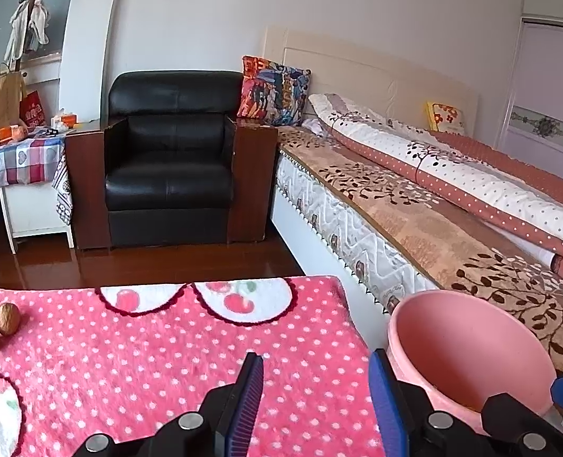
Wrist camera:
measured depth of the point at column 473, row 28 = 1.97 m
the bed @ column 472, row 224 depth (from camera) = 0.70 m
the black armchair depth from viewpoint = 1.32 m
